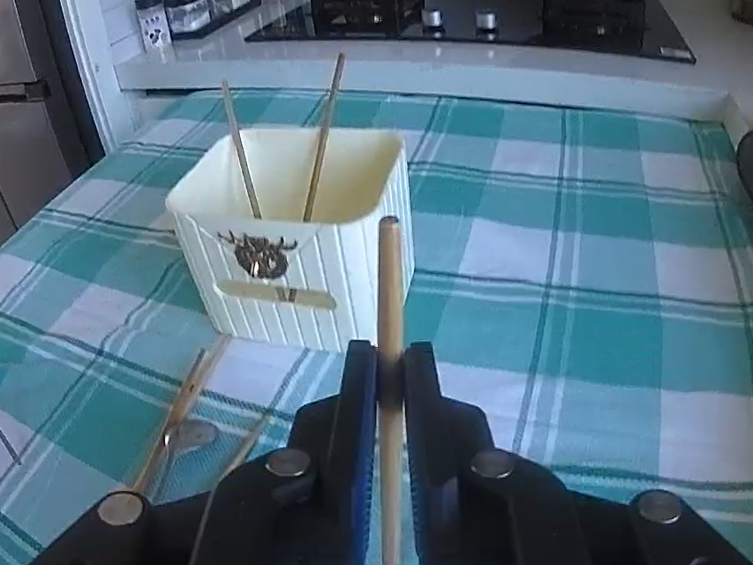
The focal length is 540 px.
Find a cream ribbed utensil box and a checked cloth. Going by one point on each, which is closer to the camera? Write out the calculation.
Cream ribbed utensil box: pixel (285, 280), depth ≈ 36.6 cm
Checked cloth: pixel (594, 292), depth ≈ 42.5 cm
Comparison: 36.6 < 42.5
Answer: cream ribbed utensil box
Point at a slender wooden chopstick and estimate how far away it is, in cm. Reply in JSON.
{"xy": [324, 132], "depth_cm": 43.5}
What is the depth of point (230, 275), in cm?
37.8
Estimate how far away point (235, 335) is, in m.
0.419
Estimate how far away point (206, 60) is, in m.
0.858
